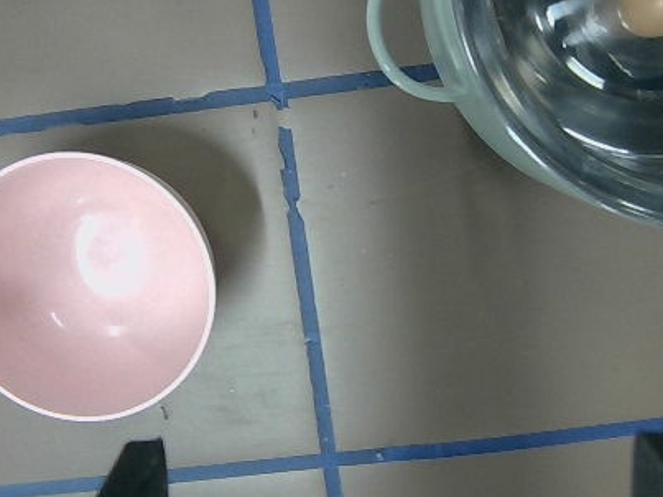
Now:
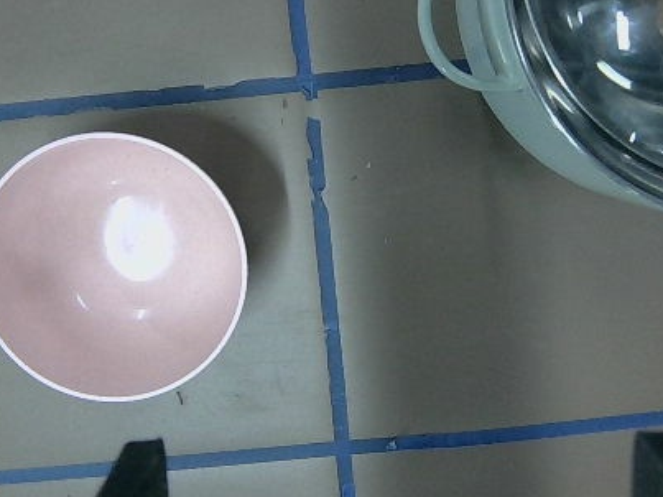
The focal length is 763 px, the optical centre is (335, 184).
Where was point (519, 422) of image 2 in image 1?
[507, 431]
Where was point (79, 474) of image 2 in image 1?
[67, 489]
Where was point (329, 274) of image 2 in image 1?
[308, 285]
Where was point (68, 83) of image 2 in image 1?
[38, 100]
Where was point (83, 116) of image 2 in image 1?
[54, 132]
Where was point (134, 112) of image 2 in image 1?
[103, 127]
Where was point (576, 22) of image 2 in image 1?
[545, 22]
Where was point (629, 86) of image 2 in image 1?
[602, 85]
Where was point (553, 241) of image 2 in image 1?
[536, 245]
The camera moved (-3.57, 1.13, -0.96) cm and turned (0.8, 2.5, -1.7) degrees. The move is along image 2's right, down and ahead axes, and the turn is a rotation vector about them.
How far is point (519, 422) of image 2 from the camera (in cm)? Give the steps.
In image 1: (507, 431)
Lens distortion: small
Corrected for the turn = (507, 431) rotated by (-0.8, -2.5, 1.7) degrees = (466, 445)
Parallax in x = 466 - 519 = -53 px
Pixels from centre = 466 - 335 = 131 px
Depth = (focal length × move right - pixels from centre × move ahead) / parallax = (763 × (-3.57) - 131 × (-0.96)) / (-53) = (-2723.91 - (-125.76)) / (-53) = -2598.15 / (-53) = 49.0 cm
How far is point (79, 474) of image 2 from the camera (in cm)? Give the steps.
In image 1: (67, 489)
Lens distortion: small
Corrected for the turn = (67, 489) rotated by (-0.8, -2.5, 1.7) degrees = (18, 498)
Parallax in x = 18 - 79 = -61 px
Pixels from centre = 18 - 335 = -317 px
Depth = (focal length × move right - pixels from centre × move ahead) / parallax = (763 × (-3.57) - (-317) × (-0.96)) / (-61) = (-2723.91 - 304.32) / (-61) = -3028.23 / (-61) = 49.6 cm
